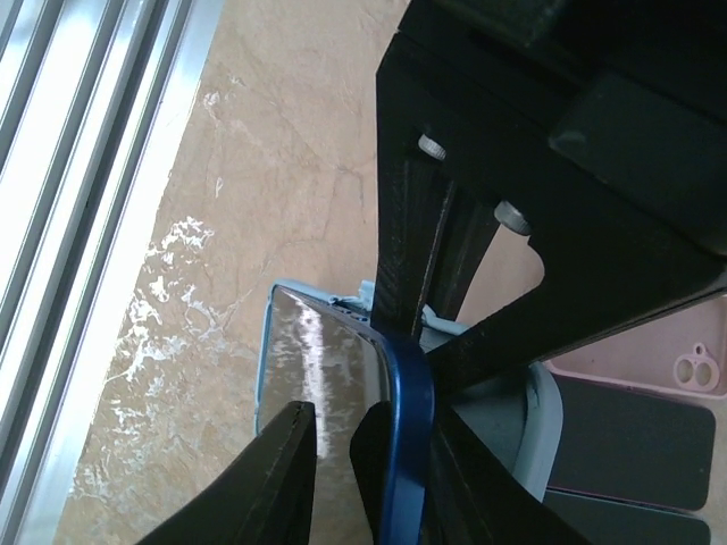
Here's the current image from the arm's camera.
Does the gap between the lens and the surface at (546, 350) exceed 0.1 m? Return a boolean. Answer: False
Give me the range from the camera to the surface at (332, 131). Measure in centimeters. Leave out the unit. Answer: 27.4
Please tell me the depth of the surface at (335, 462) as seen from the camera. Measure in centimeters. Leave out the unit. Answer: 10.4
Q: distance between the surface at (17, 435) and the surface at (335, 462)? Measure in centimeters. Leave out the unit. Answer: 22.4
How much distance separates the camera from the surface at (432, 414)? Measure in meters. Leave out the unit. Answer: 0.082
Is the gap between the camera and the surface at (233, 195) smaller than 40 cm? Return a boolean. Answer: True
